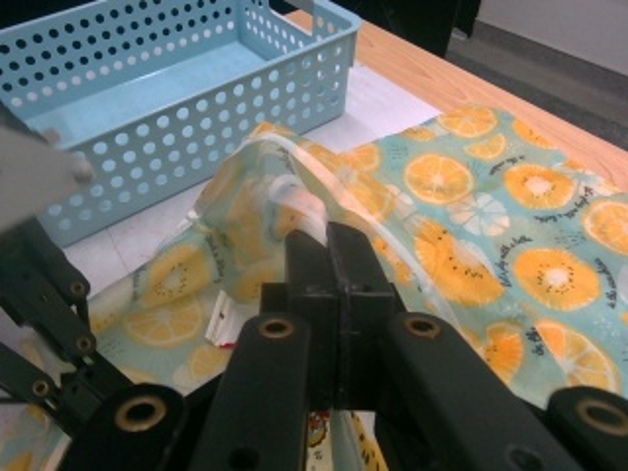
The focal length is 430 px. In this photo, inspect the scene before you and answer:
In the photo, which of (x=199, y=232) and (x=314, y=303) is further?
(x=199, y=232)

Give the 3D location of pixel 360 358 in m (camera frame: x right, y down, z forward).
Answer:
(0.008, 0.023, 0.080)

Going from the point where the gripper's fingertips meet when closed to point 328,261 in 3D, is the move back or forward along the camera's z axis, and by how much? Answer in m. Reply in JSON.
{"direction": "back", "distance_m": 0.019}

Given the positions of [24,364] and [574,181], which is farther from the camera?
[574,181]

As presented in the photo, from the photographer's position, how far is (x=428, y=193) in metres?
0.326

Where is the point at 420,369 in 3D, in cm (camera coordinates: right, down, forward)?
(1.5, 1.9, 6.2)

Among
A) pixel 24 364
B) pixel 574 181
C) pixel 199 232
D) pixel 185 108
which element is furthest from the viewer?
pixel 574 181

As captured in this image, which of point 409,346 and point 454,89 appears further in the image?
point 454,89

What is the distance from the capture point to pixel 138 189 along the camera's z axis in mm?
307

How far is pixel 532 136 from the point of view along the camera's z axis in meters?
0.365

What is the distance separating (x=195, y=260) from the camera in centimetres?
24.0

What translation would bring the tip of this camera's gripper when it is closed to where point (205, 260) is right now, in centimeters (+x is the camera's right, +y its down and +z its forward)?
(-6.4, 0.8, 13.0)

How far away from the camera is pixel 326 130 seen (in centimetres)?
38.5

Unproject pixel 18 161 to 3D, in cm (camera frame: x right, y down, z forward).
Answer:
(-8.8, -2.2, 12.0)

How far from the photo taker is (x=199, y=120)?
30.0 cm

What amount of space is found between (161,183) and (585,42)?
5.574 feet

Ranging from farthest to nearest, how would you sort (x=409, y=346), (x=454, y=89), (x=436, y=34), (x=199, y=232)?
(x=436, y=34) → (x=454, y=89) → (x=199, y=232) → (x=409, y=346)

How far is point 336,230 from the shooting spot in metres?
0.115

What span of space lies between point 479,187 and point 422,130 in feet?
0.238

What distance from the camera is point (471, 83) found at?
46.6cm

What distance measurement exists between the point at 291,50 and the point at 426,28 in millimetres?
1183

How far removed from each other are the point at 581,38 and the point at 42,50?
170.1 cm

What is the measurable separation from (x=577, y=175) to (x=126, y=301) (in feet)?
1.089

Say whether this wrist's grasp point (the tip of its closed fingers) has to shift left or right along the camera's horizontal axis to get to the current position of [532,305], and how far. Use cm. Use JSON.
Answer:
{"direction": "right", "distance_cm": 13.0}

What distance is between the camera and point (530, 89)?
5.132ft

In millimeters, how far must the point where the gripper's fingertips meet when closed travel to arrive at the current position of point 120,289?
167

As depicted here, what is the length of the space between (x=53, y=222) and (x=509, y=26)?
1.868m
